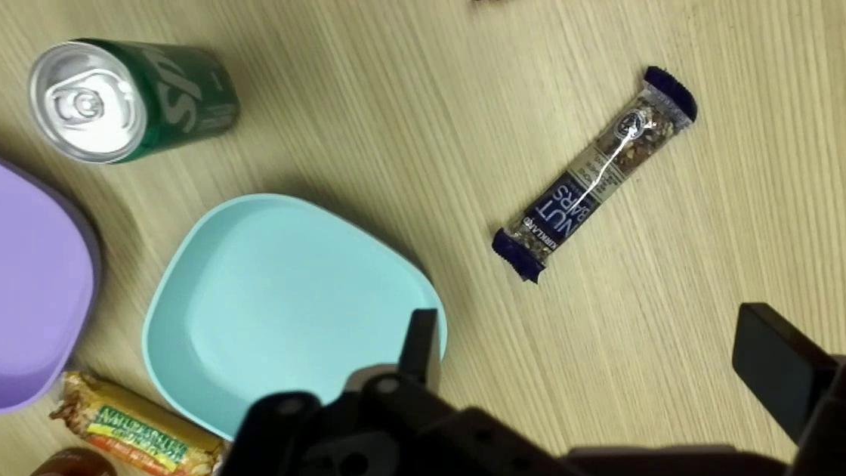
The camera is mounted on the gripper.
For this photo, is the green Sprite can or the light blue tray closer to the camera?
green Sprite can
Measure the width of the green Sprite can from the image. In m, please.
0.056
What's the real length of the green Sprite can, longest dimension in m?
0.108
